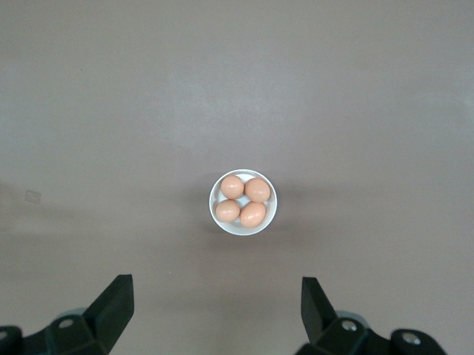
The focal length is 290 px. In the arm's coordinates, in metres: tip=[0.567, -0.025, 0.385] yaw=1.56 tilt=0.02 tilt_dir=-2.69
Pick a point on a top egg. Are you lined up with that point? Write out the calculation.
Top egg: at (231, 185)
Where the gripper would land: (232, 194)
Gap right in the picture ≈ -0.001 m
Gap up in the picture ≈ 0.016 m
Picture right, in the arm's axes = (cos(yaw), sin(yaw)) = (cos(1.56), sin(1.56)) = (0.011, 1.000)
Picture up, in the arm's axes = (-sin(yaw), cos(yaw)) = (-1.000, 0.011)
Move = gap right * picture right + gap up * picture up = -0.001 * (0.011, 1.000) + 0.016 * (-1.000, 0.011) = (-0.016, -0.001) m
New position = tip + move = (0.567, -0.025) + (-0.016, -0.001) = (0.551, -0.026) m
Distance to move = sqrt((-0.016)^2 + (-0.001)^2) = 0.016 m
Lined up (within 0.02 m)? 0.016 < 0.02, so yes
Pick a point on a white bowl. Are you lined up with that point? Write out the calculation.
White bowl: at (234, 228)
Where the gripper would land: (232, 194)
Gap right in the picture ≈ 0.002 m
Gap up in the picture ≈ -0.066 m
Picture right, in the arm's axes = (cos(yaw), sin(yaw)) = (cos(1.56), sin(1.56)) = (0.011, 1.000)
Picture up, in the arm's axes = (-sin(yaw), cos(yaw)) = (-1.000, 0.011)
Move = gap right * picture right + gap up * picture up = 0.002 * (0.011, 1.000) + (-0.066) * (-1.000, 0.011) = (0.066, 0.001) m
New position = tip + move = (0.567, -0.025) + (0.066, 0.001) = (0.633, -0.024) m
Distance to move = sqrt(0.066^2 + 0.001^2) = 0.066 m
Lined up (within 0.02 m)? 0.066 >= 0.02, so no
